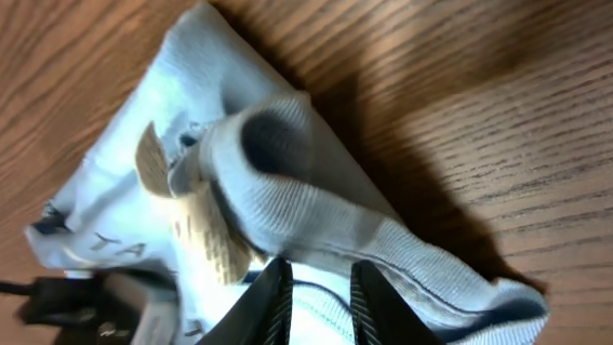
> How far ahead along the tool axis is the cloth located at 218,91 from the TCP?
0.038 m.
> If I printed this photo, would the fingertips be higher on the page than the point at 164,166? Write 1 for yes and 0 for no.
0.
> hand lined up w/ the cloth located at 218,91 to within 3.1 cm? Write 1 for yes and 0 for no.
0
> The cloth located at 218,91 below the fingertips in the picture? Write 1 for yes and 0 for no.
0.
